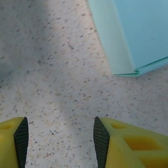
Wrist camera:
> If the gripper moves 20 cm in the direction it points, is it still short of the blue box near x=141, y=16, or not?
No.
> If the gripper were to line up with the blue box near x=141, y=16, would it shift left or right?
It's right for the blue box near x=141, y=16.
